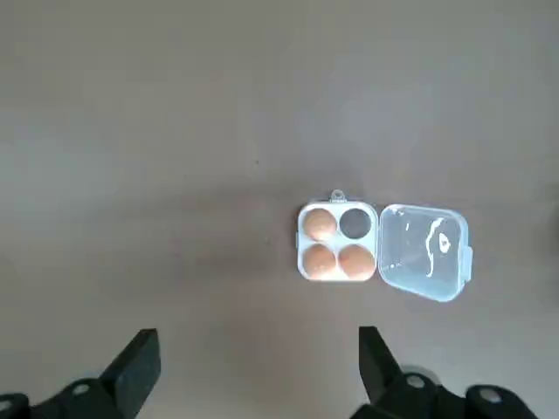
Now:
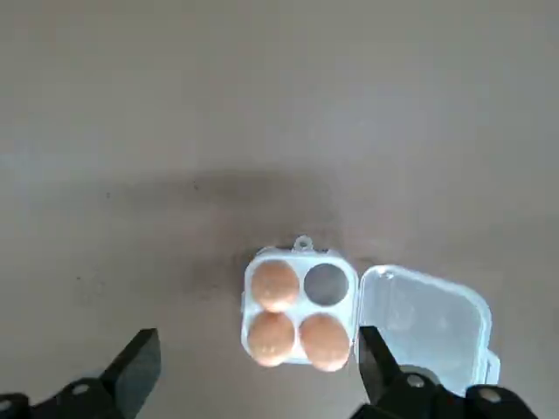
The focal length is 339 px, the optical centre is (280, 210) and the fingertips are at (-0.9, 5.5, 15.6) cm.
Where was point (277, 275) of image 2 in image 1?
[321, 217]
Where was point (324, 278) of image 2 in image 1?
[354, 218]
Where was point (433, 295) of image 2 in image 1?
[430, 220]
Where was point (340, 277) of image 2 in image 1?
[365, 217]
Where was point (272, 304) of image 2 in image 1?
[319, 238]
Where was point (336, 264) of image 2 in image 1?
[361, 208]
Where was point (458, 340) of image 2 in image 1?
[446, 245]
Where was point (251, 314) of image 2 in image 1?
[304, 247]
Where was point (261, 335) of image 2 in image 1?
[313, 259]
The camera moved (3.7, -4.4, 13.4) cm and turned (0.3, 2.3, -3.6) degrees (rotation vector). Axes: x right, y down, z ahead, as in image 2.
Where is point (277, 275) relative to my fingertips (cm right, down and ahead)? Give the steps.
Match in image 1: (321, 217)
Lens distortion: small
With the camera's turn undone = (321, 217) rotated by (-0.3, -2.3, 3.6) degrees = (307, 221)
Parallax in y = 221 − 275 = -54 px
Pixels from centre = 221 − 210 = 11 px
Depth = (focal length × move down − pixels from centre × move ahead) / parallax = (339 × (-4.4) − 11 × 13.4) / (-54) = (-1491.6 − 147.4) / (-54) = -1639 / (-54) = 30.4 cm
Right of the camera = (x − centre x) × depth / focal length = (277 − 280) × 30.4 / 339 = -0.3 cm
Down from the camera = (y − centre y) × depth / focal length = (275 − 210) × 30.4 / 339 = 5.8 cm
From the fingertips = (right, down, depth) − fingertips = (-0.3, 5.8, 30.4) − (-0.9, 5.5, 15.6) = (0.6, 0.3, 14.8) cm
Is that point where the fingertips would close? no
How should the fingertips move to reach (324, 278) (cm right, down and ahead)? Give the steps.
Match in image 1: (354, 218)
Lens distortion: small
With the camera's turn undone = (354, 218) rotated by (-0.3, -2.3, 3.6) degrees = (339, 224)
Parallax in y = 224 − 278 = -54 px
Pixels from centre = 224 − 210 = 14 px
Depth = (focal length × move down − pixels from centre × move ahead) / parallax = (339 × (-4.4) − 14 × 13.4) / (-54) = (-1491.6 − 187.6) / (-54) = -1679.2 / (-54) = 31.1 cm
Right of the camera = (x − centre x) × depth / focal length = (324 − 280) × 31.1 / 339 = 4.0 cm
Down from the camera = (y − centre y) × depth / focal length = (278 − 210) × 31.1 / 339 = 6.2 cm
From the fingertips = (right, down, depth) − fingertips = (4.0, 6.2, 31.1) − (-0.9, 5.5, 15.6) = (4.9, 0.7, 15.5) cm
Is that point where the fingertips would close? no
